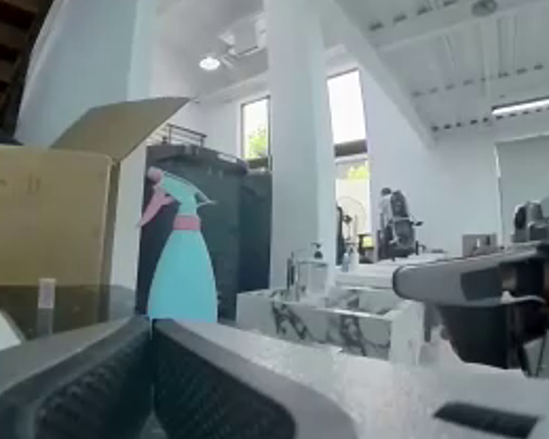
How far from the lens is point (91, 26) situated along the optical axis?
109.8 cm

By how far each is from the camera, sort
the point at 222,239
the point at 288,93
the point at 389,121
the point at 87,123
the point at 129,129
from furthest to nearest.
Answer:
the point at 389,121 → the point at 288,93 → the point at 222,239 → the point at 87,123 → the point at 129,129

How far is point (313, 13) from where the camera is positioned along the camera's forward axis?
5.371ft

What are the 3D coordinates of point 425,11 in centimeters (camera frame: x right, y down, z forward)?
(149.9, -175.1, 263.8)

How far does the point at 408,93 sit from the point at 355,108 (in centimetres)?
97.1

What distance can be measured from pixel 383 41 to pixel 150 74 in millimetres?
2704

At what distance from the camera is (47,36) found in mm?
1560

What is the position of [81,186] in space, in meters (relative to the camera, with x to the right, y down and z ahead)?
(-0.363, -0.056, 0.531)

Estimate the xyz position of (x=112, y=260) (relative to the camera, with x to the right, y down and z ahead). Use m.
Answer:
(-0.449, 0.133, 0.840)

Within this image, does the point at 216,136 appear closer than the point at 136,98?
No

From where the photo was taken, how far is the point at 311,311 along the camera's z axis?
858mm

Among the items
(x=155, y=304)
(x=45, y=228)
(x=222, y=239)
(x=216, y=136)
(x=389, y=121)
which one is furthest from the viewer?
(x=389, y=121)

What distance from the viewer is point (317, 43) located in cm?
161.8

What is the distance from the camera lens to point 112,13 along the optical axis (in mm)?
991

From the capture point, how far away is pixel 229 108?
4335 millimetres

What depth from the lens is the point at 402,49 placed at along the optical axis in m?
3.13

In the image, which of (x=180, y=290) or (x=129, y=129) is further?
(x=129, y=129)

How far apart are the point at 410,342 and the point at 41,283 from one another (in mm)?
948

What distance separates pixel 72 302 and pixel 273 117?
1.35 m

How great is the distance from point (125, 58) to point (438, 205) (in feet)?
15.48

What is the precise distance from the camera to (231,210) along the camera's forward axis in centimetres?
143.0

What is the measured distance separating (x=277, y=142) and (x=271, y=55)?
48.6 cm

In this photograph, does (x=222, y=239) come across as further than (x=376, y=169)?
No
